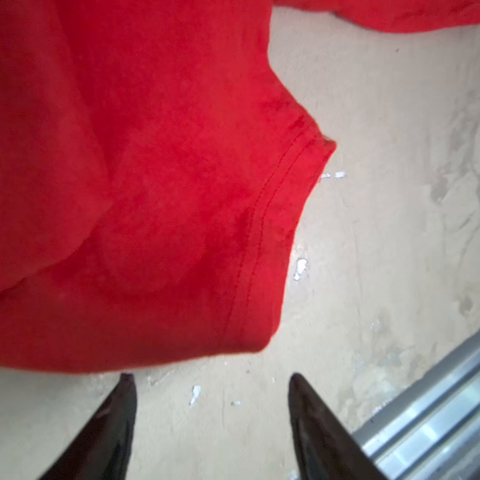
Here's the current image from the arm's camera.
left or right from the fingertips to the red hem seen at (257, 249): right
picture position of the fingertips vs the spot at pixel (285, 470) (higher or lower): higher
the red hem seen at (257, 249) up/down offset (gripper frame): 0.9 in up
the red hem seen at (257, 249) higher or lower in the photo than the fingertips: higher
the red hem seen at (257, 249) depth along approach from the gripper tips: 2.0 in
